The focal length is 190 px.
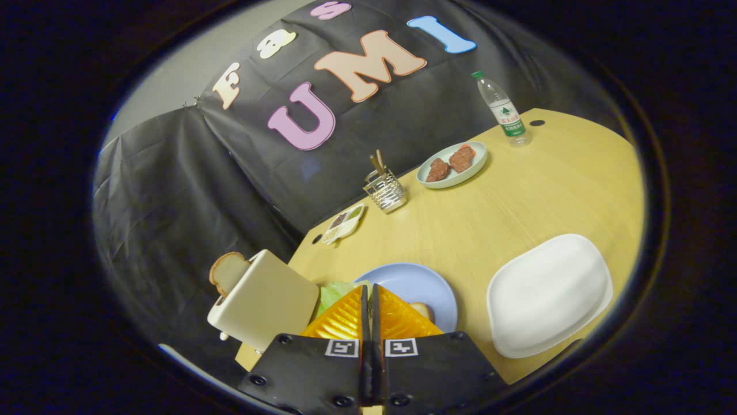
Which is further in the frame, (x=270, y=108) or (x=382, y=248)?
(x=270, y=108)

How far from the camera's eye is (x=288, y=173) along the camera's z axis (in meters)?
0.866

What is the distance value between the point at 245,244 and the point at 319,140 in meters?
0.627

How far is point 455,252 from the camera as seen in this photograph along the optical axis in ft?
0.850

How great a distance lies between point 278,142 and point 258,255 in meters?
0.738

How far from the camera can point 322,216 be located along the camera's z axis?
97.0 cm

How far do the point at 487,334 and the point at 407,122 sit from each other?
775 millimetres

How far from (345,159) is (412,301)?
28.72 inches

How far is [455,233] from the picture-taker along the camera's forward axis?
0.291 meters

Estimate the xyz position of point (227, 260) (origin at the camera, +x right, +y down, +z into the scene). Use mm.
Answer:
(-257, 92, 252)

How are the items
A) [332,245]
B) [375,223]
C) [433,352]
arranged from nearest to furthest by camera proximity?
[433,352], [375,223], [332,245]

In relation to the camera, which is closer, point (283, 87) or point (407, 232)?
point (407, 232)

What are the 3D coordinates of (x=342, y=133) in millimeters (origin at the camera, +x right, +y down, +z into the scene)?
(-129, -397, 727)

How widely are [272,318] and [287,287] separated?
0.080m

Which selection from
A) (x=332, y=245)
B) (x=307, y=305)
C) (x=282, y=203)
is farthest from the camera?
(x=282, y=203)

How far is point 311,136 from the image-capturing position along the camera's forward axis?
75.8cm

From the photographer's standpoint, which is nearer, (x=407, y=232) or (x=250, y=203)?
(x=407, y=232)

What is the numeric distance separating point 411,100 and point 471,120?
0.253 m

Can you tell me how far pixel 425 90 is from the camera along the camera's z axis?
55.9 cm

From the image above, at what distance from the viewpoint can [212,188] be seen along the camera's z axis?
64.9 centimetres

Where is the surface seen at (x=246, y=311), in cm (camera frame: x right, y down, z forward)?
(-20.1, 17.5, 21.1)

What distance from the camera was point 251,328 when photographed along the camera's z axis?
199 millimetres

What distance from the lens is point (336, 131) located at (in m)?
0.727
